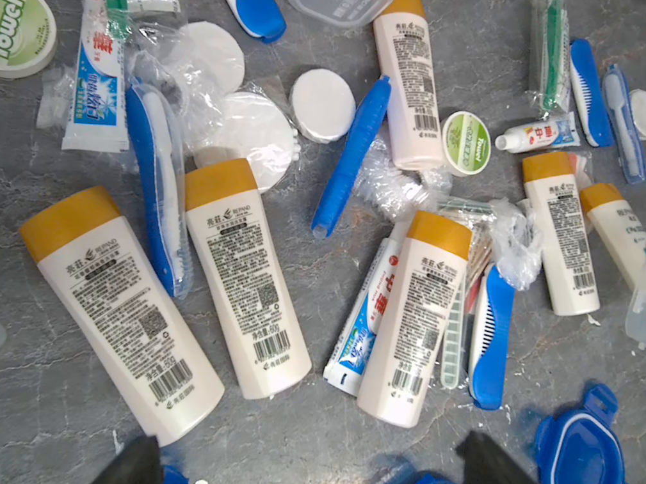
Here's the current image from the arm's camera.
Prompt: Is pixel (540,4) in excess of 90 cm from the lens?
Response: no

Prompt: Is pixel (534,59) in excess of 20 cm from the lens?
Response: yes

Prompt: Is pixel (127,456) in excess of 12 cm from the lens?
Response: no

